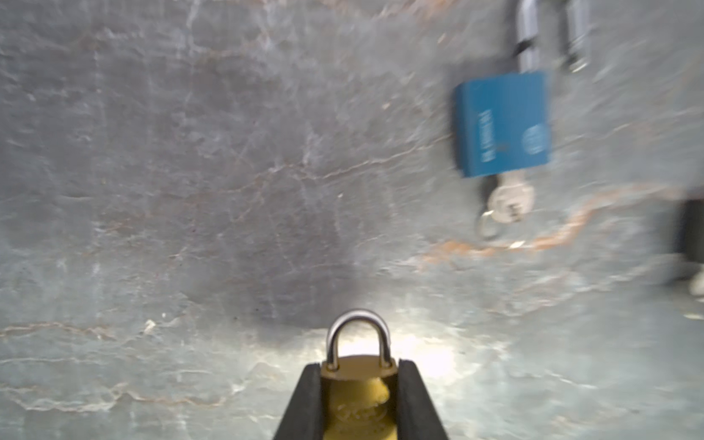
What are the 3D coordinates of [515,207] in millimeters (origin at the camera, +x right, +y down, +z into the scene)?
(71, -5, 123)

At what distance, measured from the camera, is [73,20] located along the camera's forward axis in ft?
0.335

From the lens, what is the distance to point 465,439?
14.2cm

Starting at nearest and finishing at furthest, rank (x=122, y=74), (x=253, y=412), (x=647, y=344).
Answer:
(x=122, y=74), (x=253, y=412), (x=647, y=344)

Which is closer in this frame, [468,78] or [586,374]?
[468,78]

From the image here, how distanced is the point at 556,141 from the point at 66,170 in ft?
0.663

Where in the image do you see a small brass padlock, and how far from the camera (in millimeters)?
(359, 404), 76 millimeters

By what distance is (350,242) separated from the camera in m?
0.123

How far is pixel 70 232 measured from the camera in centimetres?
11.0

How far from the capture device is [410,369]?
0.290ft

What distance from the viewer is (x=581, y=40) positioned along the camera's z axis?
12.4 cm

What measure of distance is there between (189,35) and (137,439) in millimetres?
156

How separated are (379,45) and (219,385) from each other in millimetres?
150

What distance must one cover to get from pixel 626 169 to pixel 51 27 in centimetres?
24.4

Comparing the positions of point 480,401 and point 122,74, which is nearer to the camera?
point 122,74

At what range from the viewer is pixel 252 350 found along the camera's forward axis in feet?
0.405

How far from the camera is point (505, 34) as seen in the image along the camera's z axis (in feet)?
0.395

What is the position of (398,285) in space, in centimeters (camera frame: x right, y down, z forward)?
(2.1, 2.7, 12.8)
